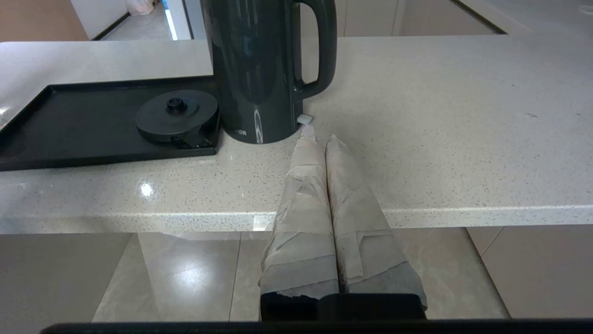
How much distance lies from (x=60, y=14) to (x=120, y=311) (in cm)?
248.2

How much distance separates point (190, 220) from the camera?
0.37m

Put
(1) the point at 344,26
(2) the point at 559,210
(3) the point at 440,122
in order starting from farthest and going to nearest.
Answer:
(1) the point at 344,26 > (3) the point at 440,122 > (2) the point at 559,210

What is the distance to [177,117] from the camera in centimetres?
47.3

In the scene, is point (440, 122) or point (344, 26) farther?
point (344, 26)

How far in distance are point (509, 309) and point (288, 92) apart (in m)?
1.17

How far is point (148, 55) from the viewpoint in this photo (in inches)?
27.72

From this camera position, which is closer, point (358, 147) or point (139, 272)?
point (358, 147)

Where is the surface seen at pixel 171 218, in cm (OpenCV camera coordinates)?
(-15.7, 6.1, 36.8)

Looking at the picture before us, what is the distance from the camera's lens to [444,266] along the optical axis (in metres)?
1.20

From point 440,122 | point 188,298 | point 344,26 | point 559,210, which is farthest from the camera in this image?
point 344,26

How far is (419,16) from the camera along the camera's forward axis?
1539mm

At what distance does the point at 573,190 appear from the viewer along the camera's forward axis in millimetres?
399

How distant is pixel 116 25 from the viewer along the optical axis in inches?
136.30

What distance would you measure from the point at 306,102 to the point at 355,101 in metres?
0.09

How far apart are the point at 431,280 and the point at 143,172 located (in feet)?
3.74

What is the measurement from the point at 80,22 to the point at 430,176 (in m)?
3.30

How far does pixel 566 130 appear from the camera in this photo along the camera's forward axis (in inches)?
19.33

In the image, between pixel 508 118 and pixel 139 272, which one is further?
pixel 139 272

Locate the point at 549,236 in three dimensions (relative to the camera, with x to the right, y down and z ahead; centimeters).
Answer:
(76.2, 20.3, 89.2)

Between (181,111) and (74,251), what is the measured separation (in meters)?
0.86

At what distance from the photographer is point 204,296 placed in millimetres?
1126

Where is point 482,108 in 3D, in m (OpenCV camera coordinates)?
(0.336, -0.110, 0.539)
